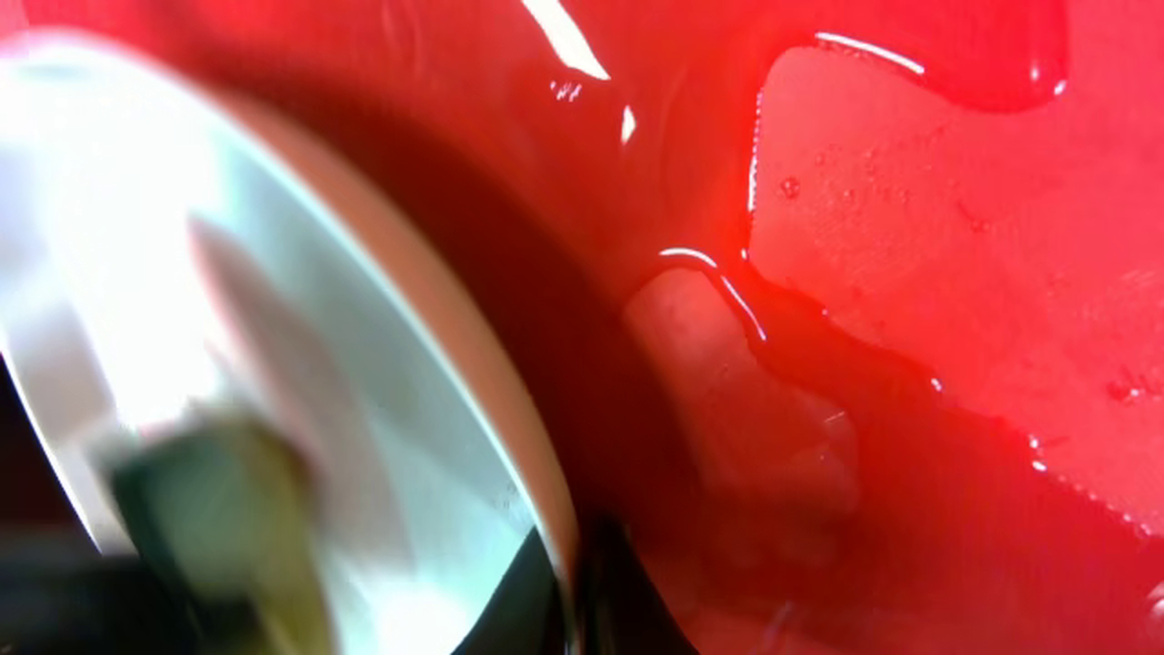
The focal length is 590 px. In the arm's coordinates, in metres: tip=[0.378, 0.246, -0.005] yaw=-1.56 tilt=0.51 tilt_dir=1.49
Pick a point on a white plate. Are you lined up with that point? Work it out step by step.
White plate: at (215, 270)
Going straight down, the gripper lands at: (582, 533)
Gap right in the picture ≈ -0.088 m
Gap up in the picture ≈ 0.032 m
Picture right, in the arm's axes = (cos(yaw), sin(yaw)) = (cos(-1.56), sin(-1.56)) = (0.011, -1.000)
Picture up, in the arm's axes = (-sin(yaw), cos(yaw)) = (1.000, 0.011)
Move = gap right × picture right + gap up × picture up = -0.088 × (0.011, -1.000) + 0.032 × (1.000, 0.011) = (0.031, 0.088) m
New position = tip + move = (0.378, 0.246) + (0.031, 0.088) = (0.409, 0.334) m
Length of the move = √(0.031² + 0.088²) = 0.093 m
Lined up (within 0.02 m)? 0.093 ≥ 0.02, so no
